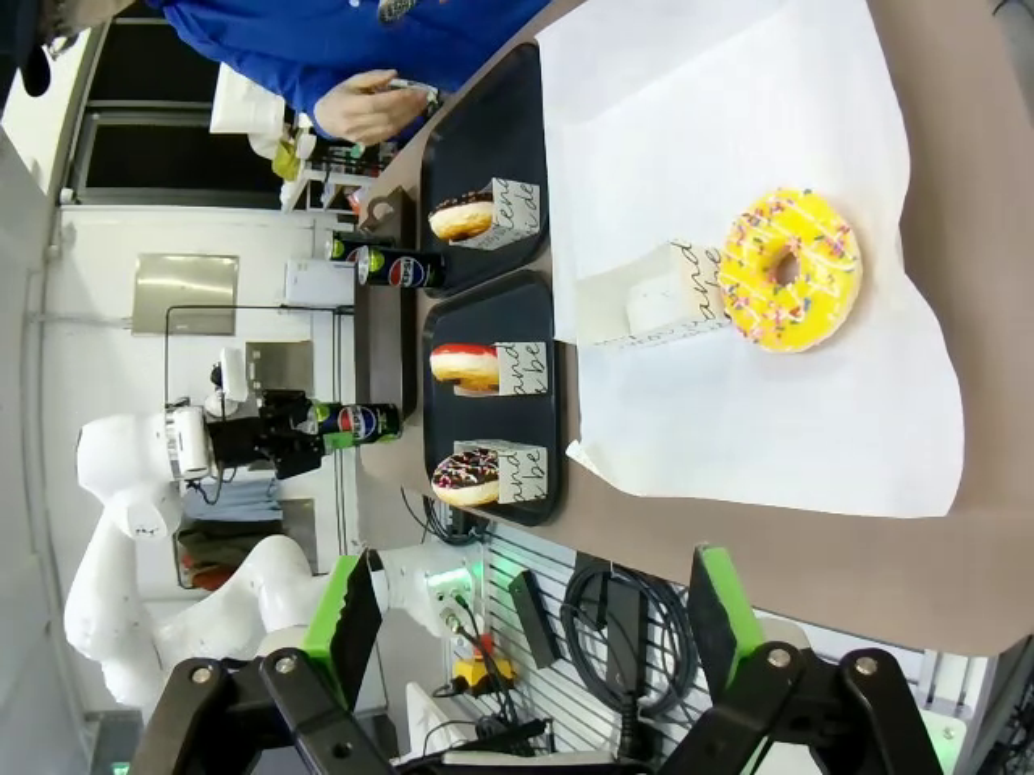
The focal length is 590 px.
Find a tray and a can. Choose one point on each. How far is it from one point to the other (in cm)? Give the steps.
Tray: pixel (511, 307), depth ≈ 63.6 cm
Can: pixel (393, 267), depth ≈ 73.1 cm
Gap across the image ≈ 16.9 cm
Depth gap = 73.1 - 63.6 = 9.5 cm
Straight-line distance = sqrt(gap across the image^2 + depth gap^2) = sqrt(16.9^2 + 9.5^2) = 19.4 cm
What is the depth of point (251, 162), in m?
3.611
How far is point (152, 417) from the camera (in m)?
0.586
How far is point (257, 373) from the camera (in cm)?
374.7
